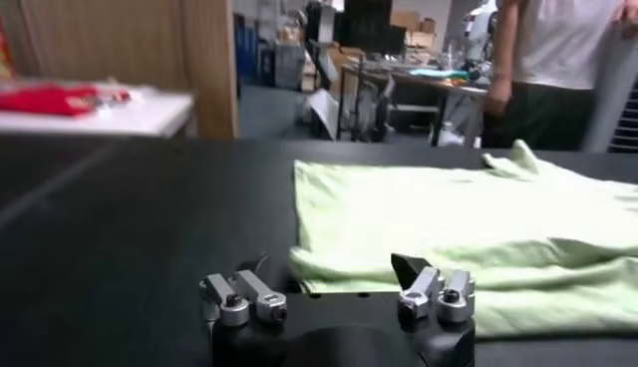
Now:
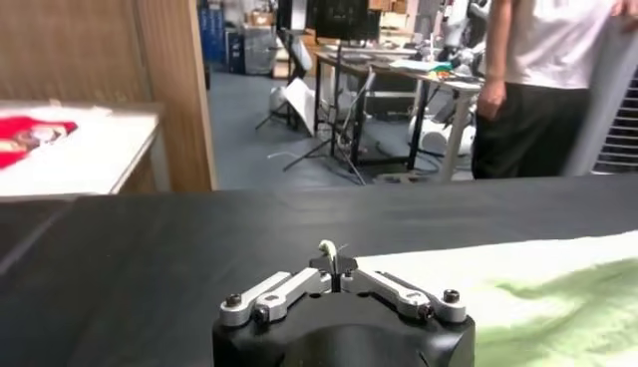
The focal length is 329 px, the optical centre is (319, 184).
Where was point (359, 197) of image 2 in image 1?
[356, 148]
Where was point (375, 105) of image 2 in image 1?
[398, 119]
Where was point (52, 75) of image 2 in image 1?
[109, 64]
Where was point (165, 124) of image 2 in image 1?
[200, 107]
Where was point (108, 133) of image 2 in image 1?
[153, 103]
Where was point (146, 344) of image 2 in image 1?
[182, 203]
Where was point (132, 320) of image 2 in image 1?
[172, 193]
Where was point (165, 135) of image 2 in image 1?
[199, 117]
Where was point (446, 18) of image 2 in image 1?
[467, 33]
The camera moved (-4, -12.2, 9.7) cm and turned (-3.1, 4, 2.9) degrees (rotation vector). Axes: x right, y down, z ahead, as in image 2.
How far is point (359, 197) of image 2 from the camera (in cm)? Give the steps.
In image 1: (356, 148)
Lens distortion: small
Corrected for the turn = (356, 148) rotated by (3.1, -4, -2.9) degrees = (331, 129)
Disparity in y = 129 − 197 = -68 px
Pixels from centre = 129 − 184 = -55 px
Depth = (focal length × move down − pixels from centre × move ahead) / disparity = (329 × (-12.2) − (-55) × 9.7) / (-68) = (-4013.8 − (-533.5)) / (-68) = -3480.3 / (-68) = 51.2 cm
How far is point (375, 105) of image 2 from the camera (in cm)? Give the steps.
In image 1: (398, 119)
Lens distortion: small
Corrected for the turn = (398, 119) rotated by (3.1, -4, -2.9) degrees = (371, 98)
Disparity in y = 98 − 105 = -7 px, too small to triangulate
Depth by eye ≈ 403.3 cm
